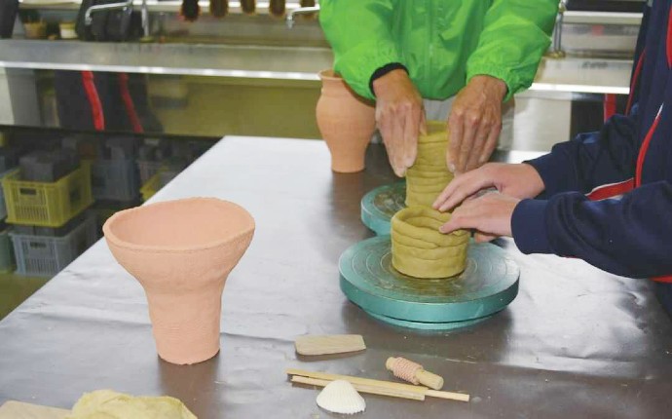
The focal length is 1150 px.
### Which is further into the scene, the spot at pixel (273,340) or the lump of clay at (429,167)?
I'd go with the lump of clay at (429,167).

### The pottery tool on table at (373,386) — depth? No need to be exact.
The pottery tool on table at (373,386) sits about 136cm away.

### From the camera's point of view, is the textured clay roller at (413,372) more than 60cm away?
yes

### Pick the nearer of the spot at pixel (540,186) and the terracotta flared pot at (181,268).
The terracotta flared pot at (181,268) is in front.

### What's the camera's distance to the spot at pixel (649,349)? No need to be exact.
Estimated at 145cm.

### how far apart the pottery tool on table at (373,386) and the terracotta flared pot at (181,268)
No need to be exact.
Roughly 26cm.

